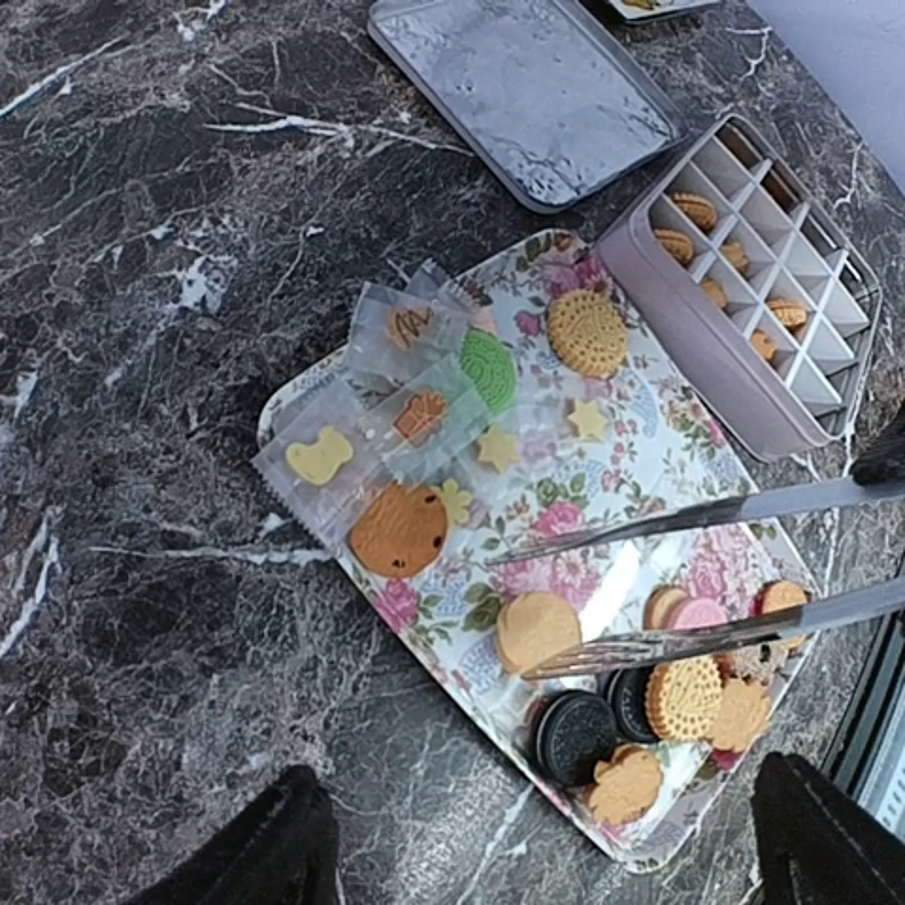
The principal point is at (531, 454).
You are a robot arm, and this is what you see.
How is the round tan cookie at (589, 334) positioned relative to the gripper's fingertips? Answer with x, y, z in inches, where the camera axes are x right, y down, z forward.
[1.1, -4.7, 9.7]
